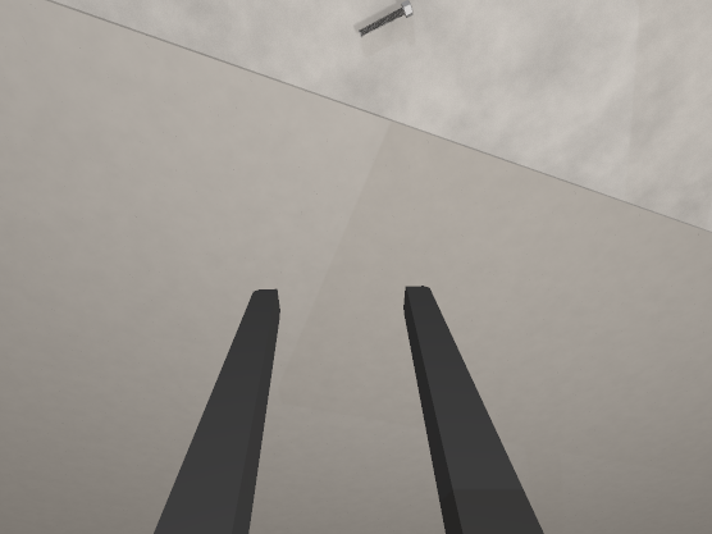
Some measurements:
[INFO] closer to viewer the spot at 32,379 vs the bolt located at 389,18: the bolt located at 389,18
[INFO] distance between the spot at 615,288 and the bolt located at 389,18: 4.8 feet
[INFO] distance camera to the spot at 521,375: 5.7 feet
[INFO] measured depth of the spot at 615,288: 4.8 feet
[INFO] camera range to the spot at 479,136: 1.2 feet
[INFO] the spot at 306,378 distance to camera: 5.5 feet
